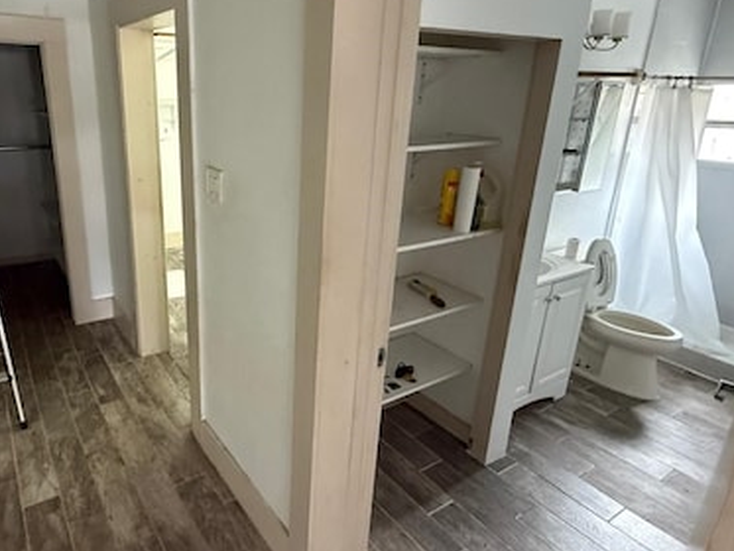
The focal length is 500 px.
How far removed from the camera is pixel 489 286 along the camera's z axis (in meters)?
2.34

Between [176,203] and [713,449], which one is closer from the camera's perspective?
[713,449]

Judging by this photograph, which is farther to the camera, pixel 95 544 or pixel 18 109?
pixel 18 109

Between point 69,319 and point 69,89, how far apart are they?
1550 millimetres

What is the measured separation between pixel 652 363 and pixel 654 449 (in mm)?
573

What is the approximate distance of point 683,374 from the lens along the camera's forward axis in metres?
3.66

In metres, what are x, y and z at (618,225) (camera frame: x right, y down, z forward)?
(1.72, -0.38, 4.06)

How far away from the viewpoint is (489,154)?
2253 millimetres

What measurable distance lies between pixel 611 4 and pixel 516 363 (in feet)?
7.49

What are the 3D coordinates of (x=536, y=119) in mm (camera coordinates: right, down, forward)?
(593, -591, 2014)

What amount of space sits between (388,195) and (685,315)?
346 centimetres

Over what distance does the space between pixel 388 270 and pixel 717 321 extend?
349cm

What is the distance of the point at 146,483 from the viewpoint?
1.99m

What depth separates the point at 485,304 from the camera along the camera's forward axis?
236cm

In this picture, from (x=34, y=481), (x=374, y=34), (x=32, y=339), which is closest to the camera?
(x=374, y=34)

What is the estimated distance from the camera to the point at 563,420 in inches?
114

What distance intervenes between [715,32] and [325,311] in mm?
3914

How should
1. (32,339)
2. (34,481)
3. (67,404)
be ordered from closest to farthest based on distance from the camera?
(34,481)
(67,404)
(32,339)

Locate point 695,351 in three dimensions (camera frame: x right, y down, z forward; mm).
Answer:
(1998, 461, 3729)

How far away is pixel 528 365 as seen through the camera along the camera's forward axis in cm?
274

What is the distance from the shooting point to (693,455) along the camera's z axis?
2.81 meters

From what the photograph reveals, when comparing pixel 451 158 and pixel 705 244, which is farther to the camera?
pixel 705 244

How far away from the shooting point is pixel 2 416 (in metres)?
2.19
